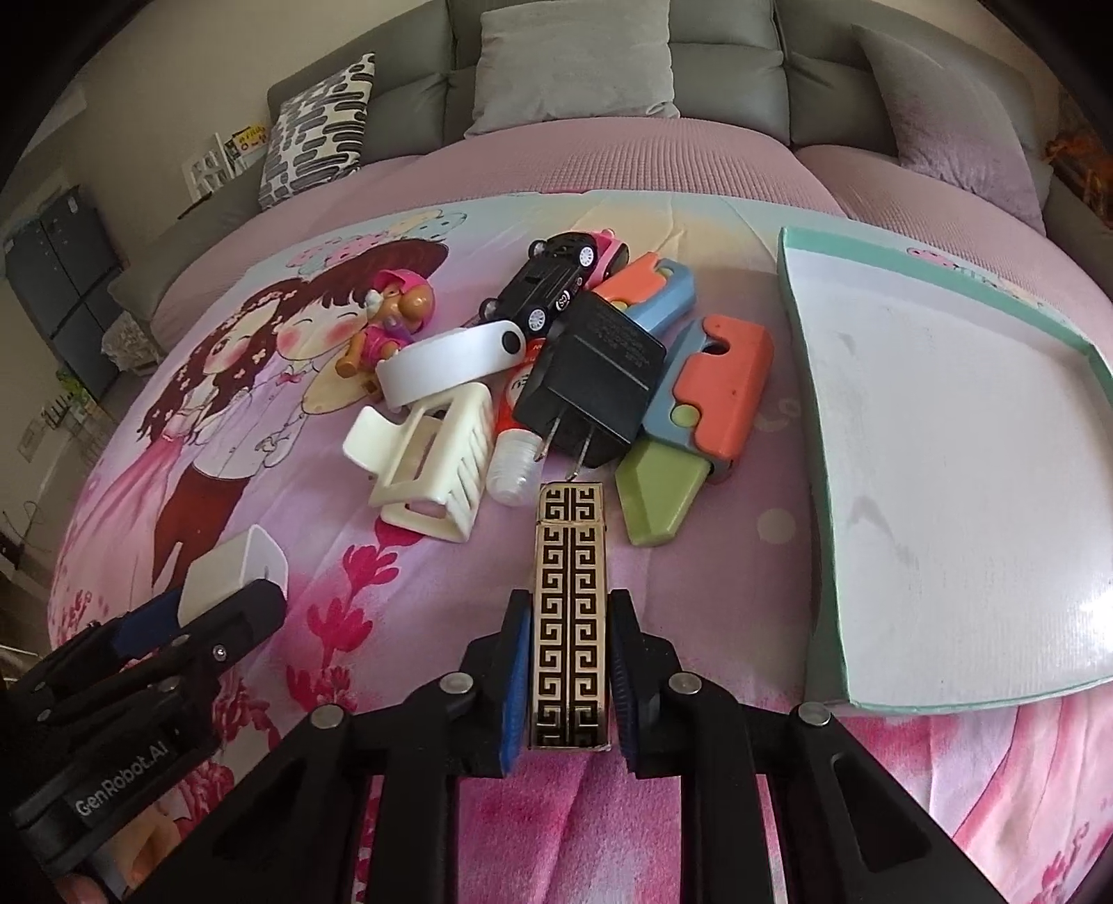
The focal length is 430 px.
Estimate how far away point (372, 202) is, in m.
0.457
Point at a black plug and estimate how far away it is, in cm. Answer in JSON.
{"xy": [589, 390], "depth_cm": 13.3}
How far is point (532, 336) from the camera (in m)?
0.175
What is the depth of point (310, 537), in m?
0.156
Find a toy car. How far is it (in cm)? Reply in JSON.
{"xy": [570, 261], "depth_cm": 18.2}
